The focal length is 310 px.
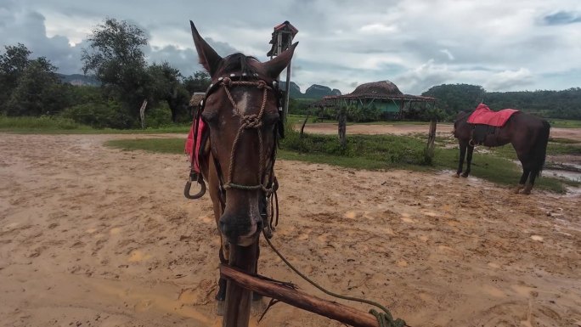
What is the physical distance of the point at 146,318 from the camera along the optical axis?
286 cm

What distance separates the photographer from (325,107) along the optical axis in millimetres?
35656

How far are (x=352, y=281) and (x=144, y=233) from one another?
304cm

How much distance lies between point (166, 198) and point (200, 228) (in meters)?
1.65

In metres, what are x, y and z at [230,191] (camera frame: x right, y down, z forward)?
(-0.31, 0.15, 1.60)

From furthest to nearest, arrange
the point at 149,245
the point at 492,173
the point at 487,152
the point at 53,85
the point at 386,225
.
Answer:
1. the point at 53,85
2. the point at 487,152
3. the point at 492,173
4. the point at 386,225
5. the point at 149,245

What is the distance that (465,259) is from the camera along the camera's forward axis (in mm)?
4156

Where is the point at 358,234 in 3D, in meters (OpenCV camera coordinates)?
(1.06, 1.12, 4.80)

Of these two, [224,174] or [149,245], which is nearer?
[224,174]

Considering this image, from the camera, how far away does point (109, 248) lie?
4.04m

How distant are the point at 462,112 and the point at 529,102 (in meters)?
78.0

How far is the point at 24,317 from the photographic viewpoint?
2771 millimetres

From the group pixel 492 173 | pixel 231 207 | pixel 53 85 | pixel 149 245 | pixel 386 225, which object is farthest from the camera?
pixel 53 85

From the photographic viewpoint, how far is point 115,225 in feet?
15.4

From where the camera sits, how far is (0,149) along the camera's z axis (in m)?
9.73

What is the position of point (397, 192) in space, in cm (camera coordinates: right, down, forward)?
(245, 66, 705)

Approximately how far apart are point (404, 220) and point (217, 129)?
4.56 meters

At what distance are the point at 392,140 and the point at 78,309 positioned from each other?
1463 cm

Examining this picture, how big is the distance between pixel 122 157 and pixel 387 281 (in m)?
8.82

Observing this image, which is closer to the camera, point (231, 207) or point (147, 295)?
point (231, 207)

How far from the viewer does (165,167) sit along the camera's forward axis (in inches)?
335

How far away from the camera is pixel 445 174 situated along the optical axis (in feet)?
30.7

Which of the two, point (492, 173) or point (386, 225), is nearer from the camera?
point (386, 225)
